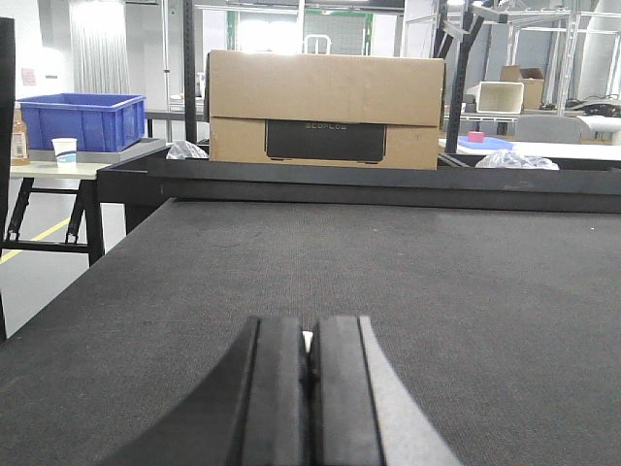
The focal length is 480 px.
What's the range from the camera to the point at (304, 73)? 89.8 centimetres
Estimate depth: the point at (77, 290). 54.6 centimetres
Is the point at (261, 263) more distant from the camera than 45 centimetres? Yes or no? Yes
